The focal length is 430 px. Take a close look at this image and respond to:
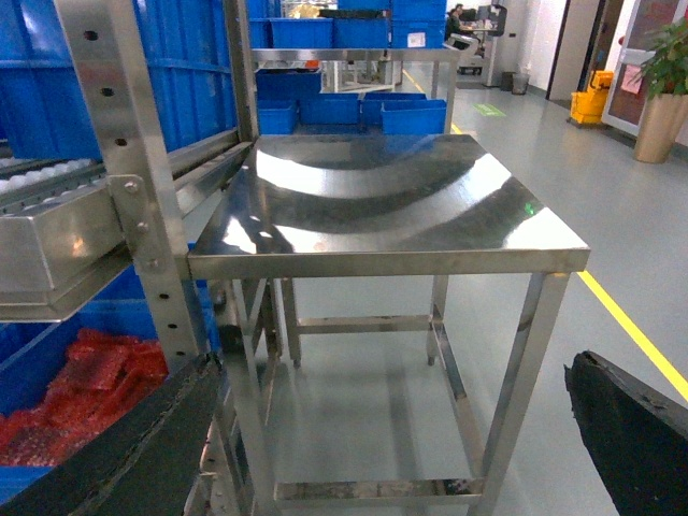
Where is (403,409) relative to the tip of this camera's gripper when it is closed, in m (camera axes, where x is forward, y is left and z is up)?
(1.225, -0.153, -0.415)

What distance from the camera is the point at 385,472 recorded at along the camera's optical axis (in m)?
1.141

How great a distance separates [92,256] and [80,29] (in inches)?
8.23

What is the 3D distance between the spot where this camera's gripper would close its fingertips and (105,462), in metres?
0.059

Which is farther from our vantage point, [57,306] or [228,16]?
[228,16]

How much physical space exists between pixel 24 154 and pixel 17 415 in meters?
0.480

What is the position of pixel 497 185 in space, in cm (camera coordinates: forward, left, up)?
(79.2, -26.8, 14.9)

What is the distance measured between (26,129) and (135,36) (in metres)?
0.530

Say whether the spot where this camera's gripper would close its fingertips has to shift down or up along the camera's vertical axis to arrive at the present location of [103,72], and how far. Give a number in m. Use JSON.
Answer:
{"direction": "up", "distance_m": 0.206}

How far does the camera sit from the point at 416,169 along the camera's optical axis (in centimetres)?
87.5

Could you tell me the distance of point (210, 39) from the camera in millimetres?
966

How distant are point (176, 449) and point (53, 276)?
14.70 inches

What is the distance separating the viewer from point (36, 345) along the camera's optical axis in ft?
2.910

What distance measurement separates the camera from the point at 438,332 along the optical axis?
133.9 centimetres

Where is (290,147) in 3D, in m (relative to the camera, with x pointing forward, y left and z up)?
(1.014, 0.141, 0.278)

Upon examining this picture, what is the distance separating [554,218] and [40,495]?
68.9 cm

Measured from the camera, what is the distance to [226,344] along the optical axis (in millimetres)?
652

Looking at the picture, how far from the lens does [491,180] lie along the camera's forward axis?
81.6cm

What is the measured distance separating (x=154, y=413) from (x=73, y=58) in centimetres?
44.7

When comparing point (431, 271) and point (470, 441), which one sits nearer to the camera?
point (431, 271)

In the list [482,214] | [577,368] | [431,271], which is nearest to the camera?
[577,368]

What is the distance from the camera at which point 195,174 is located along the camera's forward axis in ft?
2.227

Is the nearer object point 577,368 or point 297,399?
point 577,368

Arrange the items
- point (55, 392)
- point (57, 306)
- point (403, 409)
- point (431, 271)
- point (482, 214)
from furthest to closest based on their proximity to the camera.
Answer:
point (403, 409) > point (55, 392) > point (482, 214) > point (431, 271) > point (57, 306)

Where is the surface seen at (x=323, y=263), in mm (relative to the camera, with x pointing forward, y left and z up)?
(576, 37, 3)

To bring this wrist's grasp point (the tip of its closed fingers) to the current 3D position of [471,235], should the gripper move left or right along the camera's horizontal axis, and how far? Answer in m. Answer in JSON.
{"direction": "right", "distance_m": 0.162}

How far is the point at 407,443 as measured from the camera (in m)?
1.218
